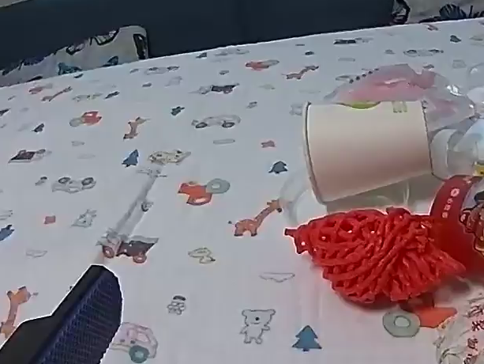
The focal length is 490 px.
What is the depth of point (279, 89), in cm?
56.9
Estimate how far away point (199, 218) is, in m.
0.37
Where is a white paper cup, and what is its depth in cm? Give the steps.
Location: (369, 145)
Endpoints: (305, 154), (428, 142)
Apparent size = √((428 − 305)² + (154 − 142)²) = 124 px
Actual size ≈ 8.2 cm
Distance = focal length × actual size / apparent size = 490 × 8.2 / 124 = 32.4 cm
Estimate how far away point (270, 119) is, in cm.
50.5
